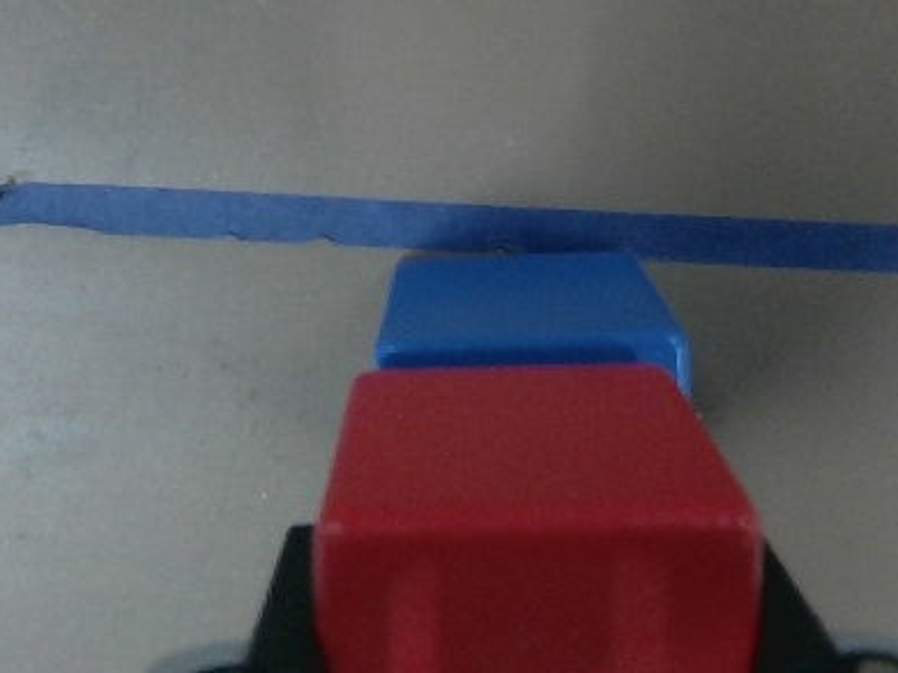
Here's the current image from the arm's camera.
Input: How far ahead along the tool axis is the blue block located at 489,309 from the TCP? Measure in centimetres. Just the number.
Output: 2.5
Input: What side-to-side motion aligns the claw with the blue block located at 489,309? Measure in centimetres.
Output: 0.4 to the left
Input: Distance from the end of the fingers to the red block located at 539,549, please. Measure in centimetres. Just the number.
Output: 4.6
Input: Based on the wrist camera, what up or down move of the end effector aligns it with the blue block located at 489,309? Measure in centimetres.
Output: 3.7 up
